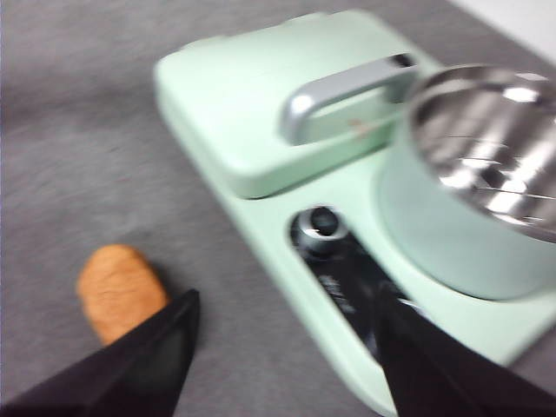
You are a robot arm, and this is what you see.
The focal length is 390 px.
<question>Does the camera see the point at <57, 395> from a shorter distance than the point at <109, 196>? Reply YES or NO.</question>
<answer>YES</answer>
<question>Estimate the camera's range to the point at <377, 175>. No need to be exact. Tell me briefly.</question>
<answer>The camera is 33cm from the point at <377, 175>.</answer>
<question>Let me know the depth of the point at <232, 163>. No need to be exact. Tell me briefly.</question>
<answer>Around 29cm.</answer>
<question>Depth to the point at <462, 48>, please. No need to be exact. Tell me briefly.</question>
<answer>Around 59cm.</answer>
<question>what depth is the point at <36, 397> at
No need to be exact. Tell me briefly.</question>
<answer>Close to 7cm.</answer>
<question>dist the point at <462, 48> to the point at <232, 163>? No need to be exact. Tell me briefly.</question>
<answer>My estimate is 47cm.</answer>
<question>What's the depth of the point at <299, 106> in this frame? No need to be exact. Tell me briefly.</question>
<answer>Roughly 29cm from the viewpoint.</answer>
<question>How far is the point at <377, 175> to the point at <36, 397>? No need to be exact. Tell me briefly.</question>
<answer>Somewhere around 30cm.</answer>
